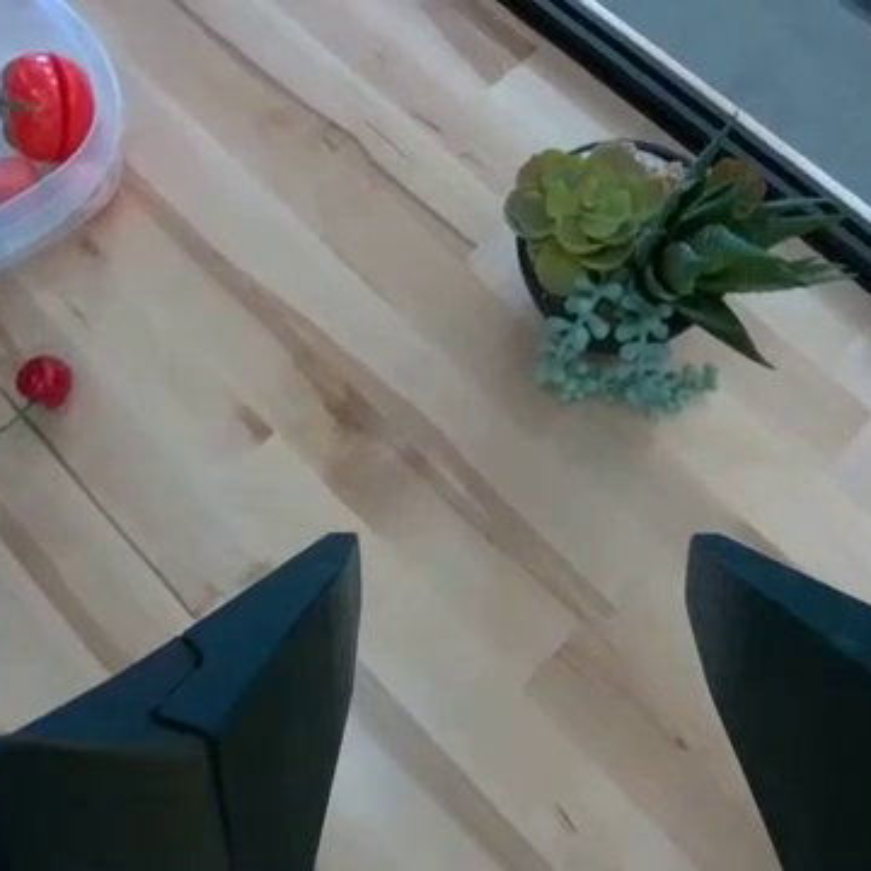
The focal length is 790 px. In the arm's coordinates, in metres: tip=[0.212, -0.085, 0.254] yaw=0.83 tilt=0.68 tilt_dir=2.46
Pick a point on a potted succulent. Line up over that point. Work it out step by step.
Potted succulent: pixel (649, 228)
Spot straight below the gripper: (520, 657)
Offset right in the picture ≈ 0.056 m
Offset up in the picture ≈ 0.170 m
Picture right, in the arm's axes = (cos(yaw), sin(yaw)) = (cos(0.83), sin(0.83)) = (0.675, 0.738)
Picture up, in the arm's axes = (-sin(yaw), cos(yaw)) = (-0.738, 0.675)
Move = offset right · picture right + offset up · picture up = 0.056 · (0.675, 0.738) + 0.170 · (-0.738, 0.675) = (-0.088, 0.156) m
Target = tip + move = (0.212, -0.085) + (-0.088, 0.156) = (0.124, 0.071) m
Length of the move = √((-0.088)² + 0.156²) = 0.179 m
Lined up before the move (within 0.02 m)? 0.179 ≥ 0.02, so no
